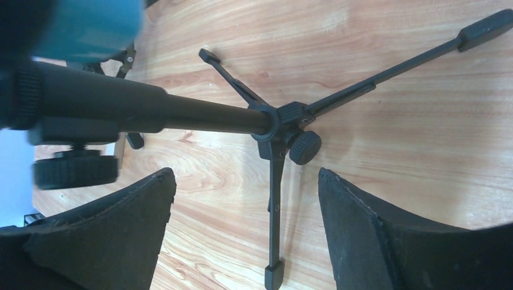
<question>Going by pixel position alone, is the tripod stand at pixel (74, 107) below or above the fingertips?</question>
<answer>above</answer>
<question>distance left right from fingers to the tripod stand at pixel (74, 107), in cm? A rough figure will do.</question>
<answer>left by 5 centimetres</answer>
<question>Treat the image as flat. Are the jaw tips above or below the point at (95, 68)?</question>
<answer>below</answer>
